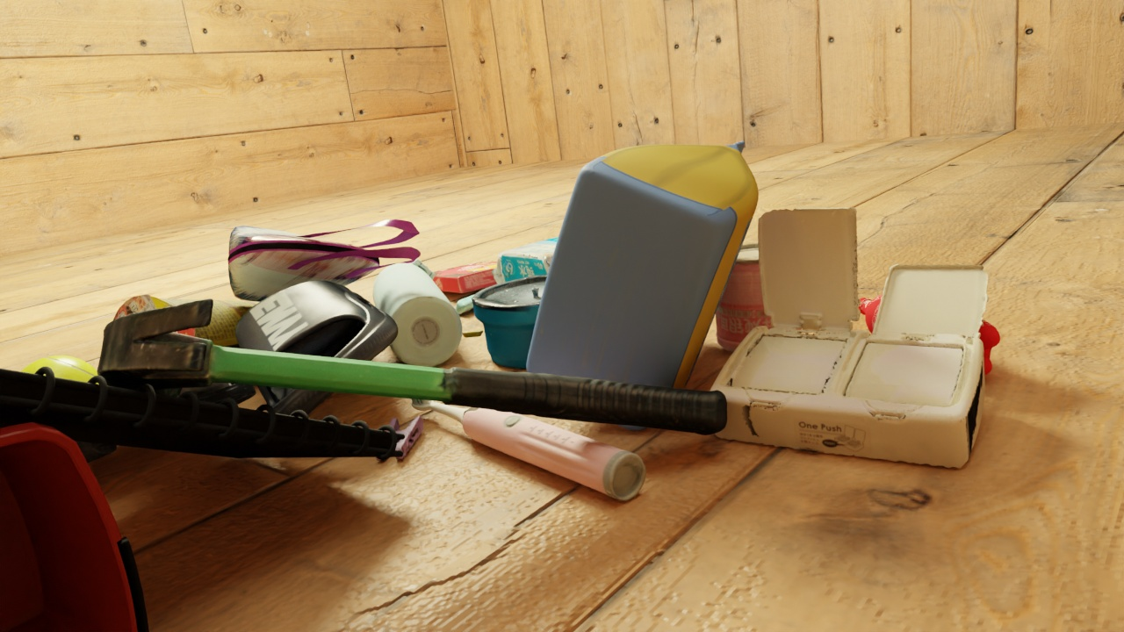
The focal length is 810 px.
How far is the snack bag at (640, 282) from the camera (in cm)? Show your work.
Endpoints: (678, 145), (611, 380)
Physical size ≈ 17.3 cm
Size in the image = √((678 - 611)² + (380 - 145)²) = 244 px
Depth = focal length · physical size / size in the image = 810 · 17.3 / 244 = 57.4 cm
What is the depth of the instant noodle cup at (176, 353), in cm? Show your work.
Endpoints: (102, 344), (235, 344)
Physical size ≈ 11.5 cm
Size in the image = 235 - 102 = 133 px
Depth = focal length · physical size / size in the image = 810 · 11.5 / 133 = 70.0 cm
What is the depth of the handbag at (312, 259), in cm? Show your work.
Endpoints: (228, 263), (420, 255)
Physical size ≈ 16.7 cm
Size in the image = √((420 - 228)² + (263 - 255)²) = 192 px
Depth = focal length · physical size / size in the image = 810 · 16.7 / 192 = 70.5 cm
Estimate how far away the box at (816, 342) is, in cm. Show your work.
Endpoints: (714, 381), (984, 381)
Physical size ≈ 16.4 cm
Size in the image = 984 - 714 = 270 px
Depth = focal length · physical size / size in the image = 810 · 16.4 / 270 = 49.2 cm
